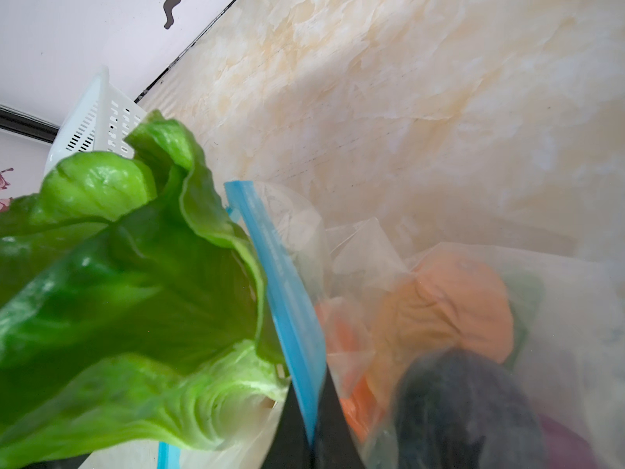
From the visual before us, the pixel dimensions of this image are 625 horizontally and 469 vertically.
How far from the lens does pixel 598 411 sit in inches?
4.77

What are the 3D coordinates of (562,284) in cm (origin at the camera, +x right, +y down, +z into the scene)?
(12.3, 2.3, 13.1)

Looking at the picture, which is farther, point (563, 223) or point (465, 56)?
point (465, 56)

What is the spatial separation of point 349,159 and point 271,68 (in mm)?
156

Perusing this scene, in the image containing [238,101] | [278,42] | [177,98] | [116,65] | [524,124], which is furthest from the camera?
[116,65]

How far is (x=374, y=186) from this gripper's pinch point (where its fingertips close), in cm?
13.6

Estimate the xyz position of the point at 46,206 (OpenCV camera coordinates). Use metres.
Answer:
(-0.088, -0.009, 0.085)

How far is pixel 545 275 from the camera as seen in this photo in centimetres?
13.5

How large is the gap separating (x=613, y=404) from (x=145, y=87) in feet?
2.415

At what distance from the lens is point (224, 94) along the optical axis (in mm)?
333

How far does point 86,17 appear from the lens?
1.326ft

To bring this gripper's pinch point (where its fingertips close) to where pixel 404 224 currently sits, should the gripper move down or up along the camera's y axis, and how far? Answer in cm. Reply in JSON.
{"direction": "up", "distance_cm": 5.3}

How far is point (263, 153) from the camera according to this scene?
27.5cm

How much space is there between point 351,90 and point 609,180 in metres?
0.169

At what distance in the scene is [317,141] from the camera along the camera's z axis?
0.233 meters

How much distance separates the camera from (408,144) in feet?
0.604

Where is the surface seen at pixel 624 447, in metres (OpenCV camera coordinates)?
(0.131, 0.083, 0.116)

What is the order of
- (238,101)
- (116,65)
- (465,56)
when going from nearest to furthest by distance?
(465,56) < (238,101) < (116,65)

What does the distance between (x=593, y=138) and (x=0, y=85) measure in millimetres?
897

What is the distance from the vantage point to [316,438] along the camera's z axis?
0.065m

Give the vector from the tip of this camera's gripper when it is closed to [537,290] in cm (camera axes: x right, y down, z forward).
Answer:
(11.7, -2.0, 4.0)

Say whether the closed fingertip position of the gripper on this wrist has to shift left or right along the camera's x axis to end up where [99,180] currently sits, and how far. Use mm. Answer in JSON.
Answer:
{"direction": "left", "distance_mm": 69}

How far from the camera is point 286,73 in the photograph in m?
0.269

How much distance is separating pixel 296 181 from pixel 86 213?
171 millimetres

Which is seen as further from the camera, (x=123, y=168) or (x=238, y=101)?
(x=238, y=101)

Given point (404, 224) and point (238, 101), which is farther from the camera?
point (238, 101)

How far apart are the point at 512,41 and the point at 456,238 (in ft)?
0.381
